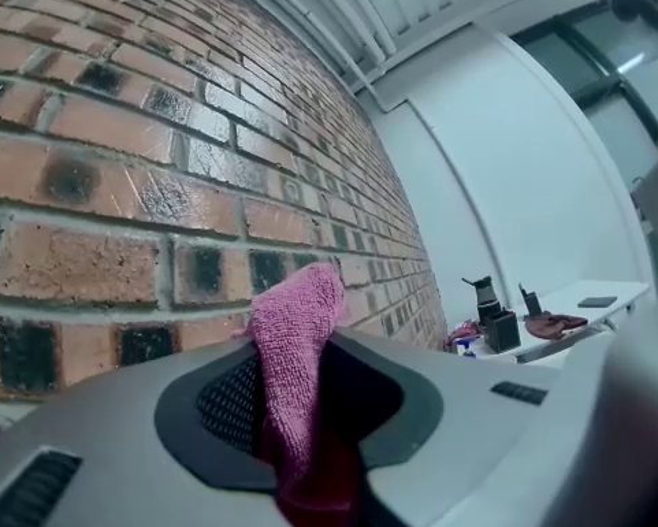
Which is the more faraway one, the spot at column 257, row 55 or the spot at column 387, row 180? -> spot at column 387, row 180
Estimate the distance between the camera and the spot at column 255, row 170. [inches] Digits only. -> 9.1
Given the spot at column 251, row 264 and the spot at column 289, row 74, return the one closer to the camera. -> spot at column 251, row 264
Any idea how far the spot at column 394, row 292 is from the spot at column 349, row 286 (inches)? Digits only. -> 9.6
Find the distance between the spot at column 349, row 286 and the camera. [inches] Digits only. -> 13.9
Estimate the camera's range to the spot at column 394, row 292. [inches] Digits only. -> 21.7
